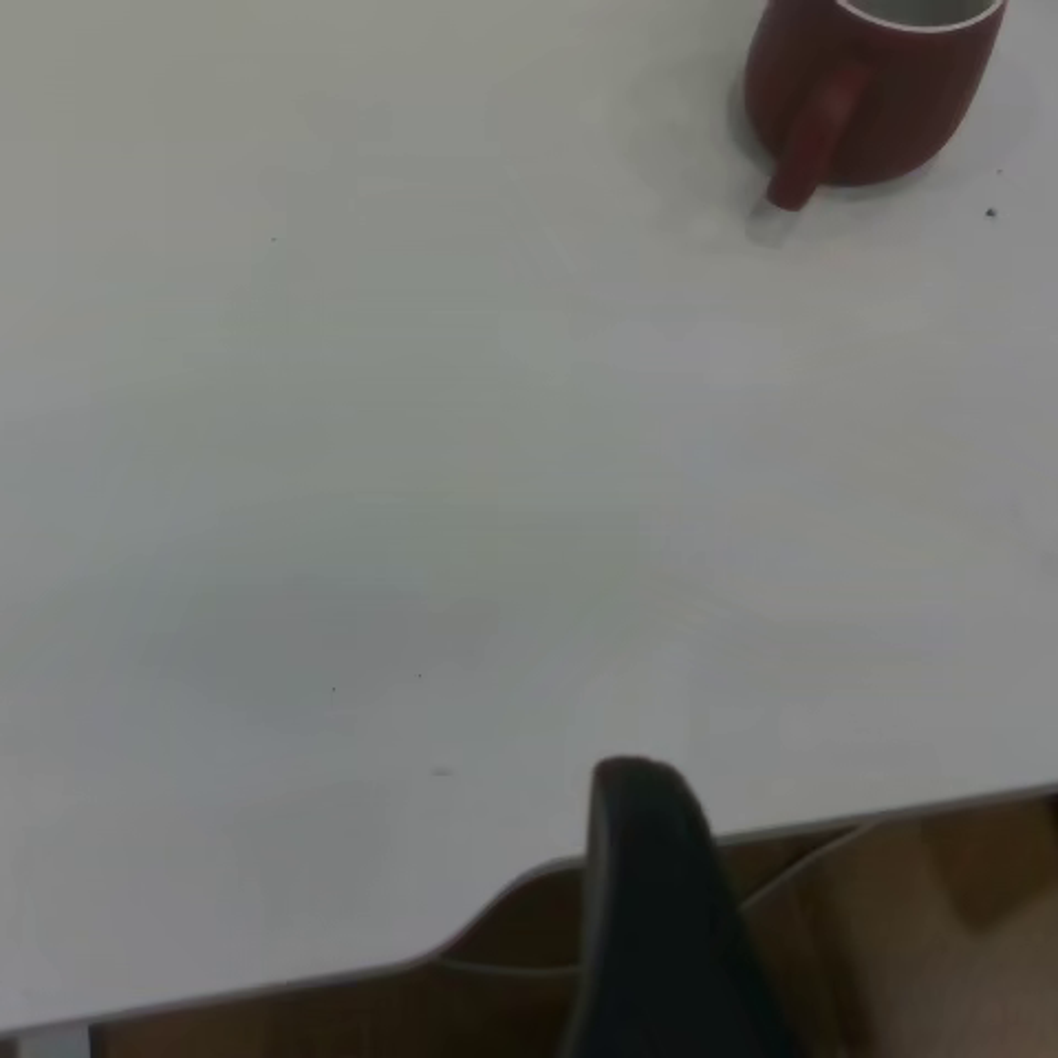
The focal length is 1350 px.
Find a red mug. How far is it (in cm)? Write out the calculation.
Position in the image: (871, 89)
Opposite edges: (746, 105), (968, 105)
Apparent span = 968 - 746 = 222 px
True span ≈ 8.5 cm
Depth = focal length * true span / apparent span = 1350 * 8.5 / 222 = 51.7 cm
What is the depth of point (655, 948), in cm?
9.3
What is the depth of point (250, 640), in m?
0.491
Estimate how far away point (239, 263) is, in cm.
56.2
